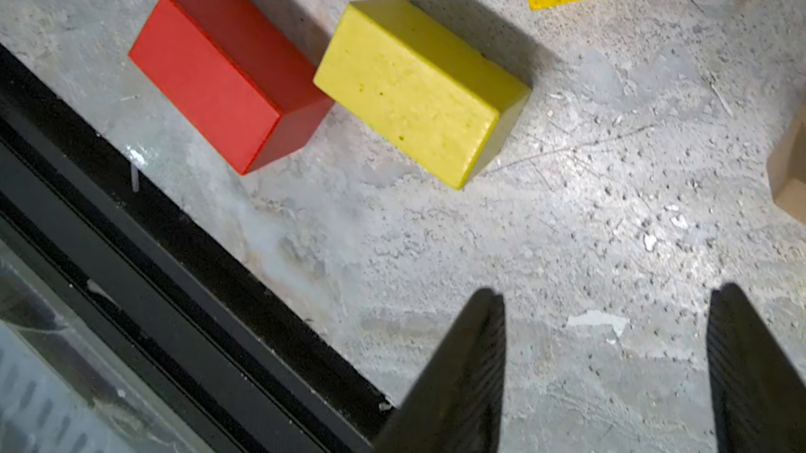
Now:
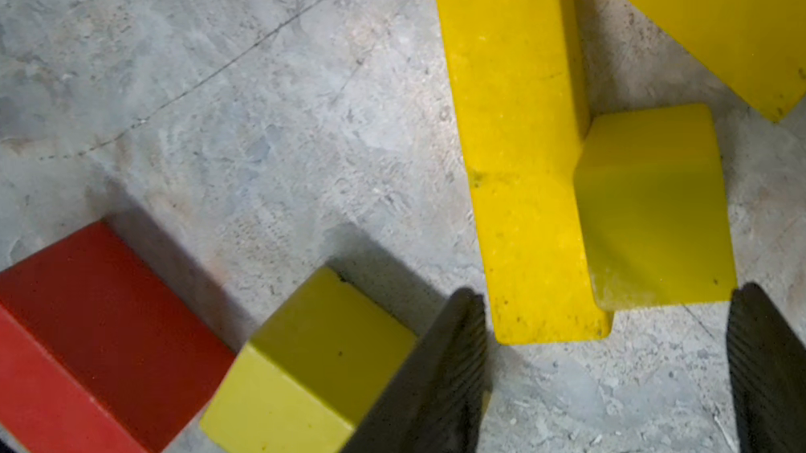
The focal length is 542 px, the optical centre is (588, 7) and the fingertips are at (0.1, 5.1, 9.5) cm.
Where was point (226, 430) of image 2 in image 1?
[333, 82]
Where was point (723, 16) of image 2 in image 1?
out of view
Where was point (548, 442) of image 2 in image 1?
[579, 128]
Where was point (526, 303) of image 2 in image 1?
out of view
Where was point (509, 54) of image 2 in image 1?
out of view
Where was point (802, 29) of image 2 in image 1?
out of view
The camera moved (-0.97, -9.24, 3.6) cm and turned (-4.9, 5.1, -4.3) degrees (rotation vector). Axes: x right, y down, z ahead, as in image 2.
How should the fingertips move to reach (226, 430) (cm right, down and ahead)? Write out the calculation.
Same point in image 1: (333, 82)
Lens distortion: small
Corrected for the turn = (333, 82) rotated by (4.9, -5.1, 4.3) degrees = (270, 16)
Shift in y = 16 - 430 = -414 px
Pixels from centre = 16 - 7 = 9 px
Depth = (focal length * move down - pixels from centre * move ahead) / shift = (542 * (-9.24) - 9 * 3.6) / (-414) = (-5008.08 - 32.4) / (-414) = -5040.48 / (-414) = 12.2 cm
Right of the camera: about -8.2 cm
Down from the camera: about 8.9 cm
From the fingertips = (right, down, depth) - fingertips = (-8.2, 8.9, 12.2) - (0.1, 5.1, 9.5) = (-8.3, 3.8, 2.7) cm
Between the fingers? no
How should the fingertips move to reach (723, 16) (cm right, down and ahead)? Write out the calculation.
Same point in image 1: out of view, so can't triangulate
Estimated depth: about 11.6 cm
Right of the camera = (x - centre x) * depth / focal length = (723 - 588) * 11.6 / 542 = 2.9 cm
Down from the camera = (y - centre y) * depth / focal length = (16 - 7) * 11.6 / 542 = 0.2 cm
From the fingertips = (right, down, depth) - fingertips = (2.9, 0.2, 11.6) - (0.1, 5.1, 9.5) = (2.8, -4.9, 2.1) cm
Between the fingers? no
